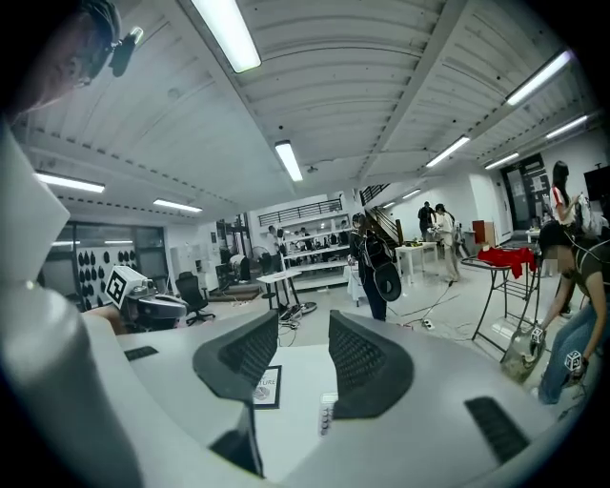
Prompt: Would the surface at (330, 214) be farther from the viewpoint than the surface at (264, 152)?
Response: yep

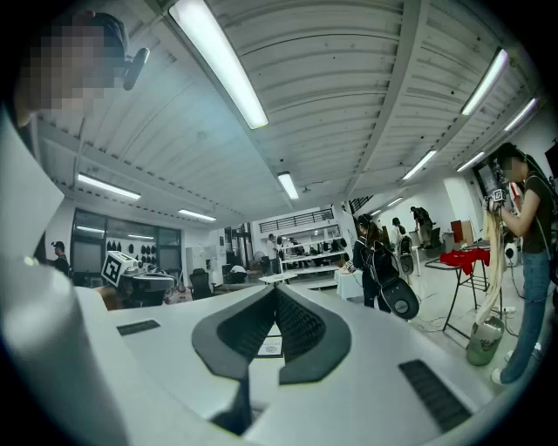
Prompt: Would the surface at (187, 200) be farther from the viewpoint than the surface at (371, 114)?
Response: yep

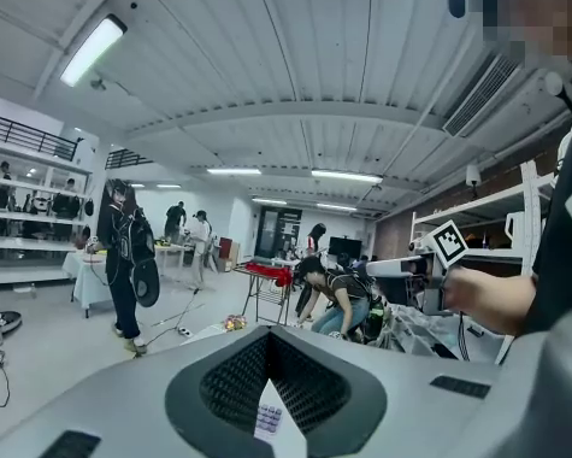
Prompt: Would the surface at (384, 185) be farther from the viewpoint than the surface at (345, 216)?
Response: nope

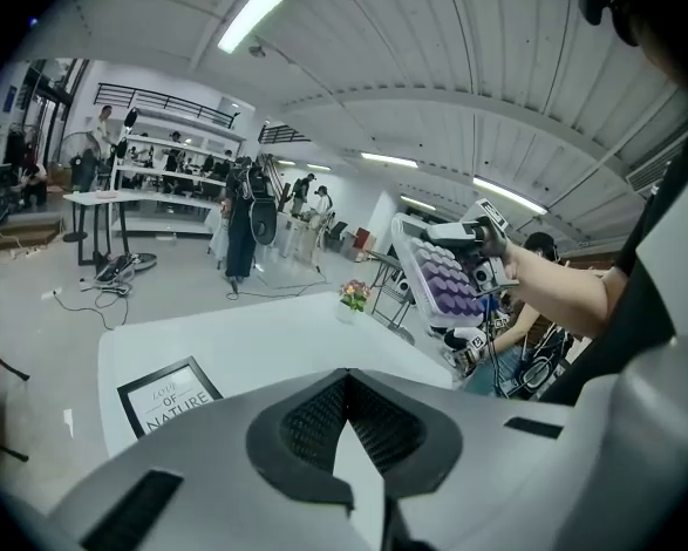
Prompt: Would the surface at (402, 199) be farther from the viewpoint than the surface at (481, 183)?
Response: yep

